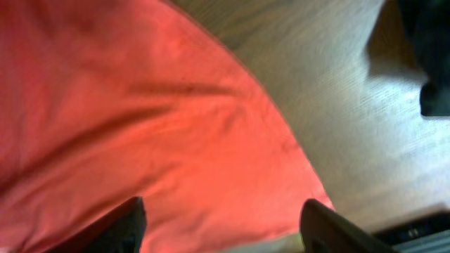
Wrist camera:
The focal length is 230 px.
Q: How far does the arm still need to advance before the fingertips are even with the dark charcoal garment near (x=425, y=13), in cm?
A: 9.1 centimetres.
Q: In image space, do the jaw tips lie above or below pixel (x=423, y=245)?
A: Above.
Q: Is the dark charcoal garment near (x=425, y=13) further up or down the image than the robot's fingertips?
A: Up.
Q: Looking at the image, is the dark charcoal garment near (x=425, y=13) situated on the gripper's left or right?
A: Right.
